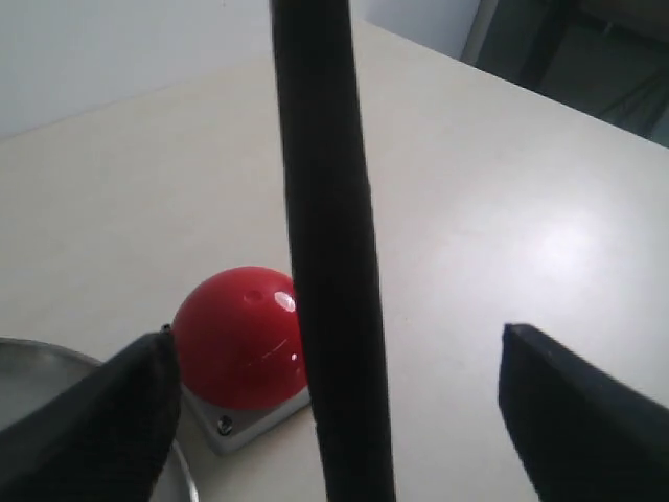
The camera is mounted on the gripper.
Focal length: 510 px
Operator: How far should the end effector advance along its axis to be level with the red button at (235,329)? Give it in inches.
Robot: Still 5.4 inches.
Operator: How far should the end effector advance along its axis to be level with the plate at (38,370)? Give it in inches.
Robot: Still 6.0 inches.
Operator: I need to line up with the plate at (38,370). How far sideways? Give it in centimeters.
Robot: Just about 17.3 centimeters left.
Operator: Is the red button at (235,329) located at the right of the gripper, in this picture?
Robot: no
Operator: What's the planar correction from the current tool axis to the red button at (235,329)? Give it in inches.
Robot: You'd move 2.1 inches left and 3.0 inches down.
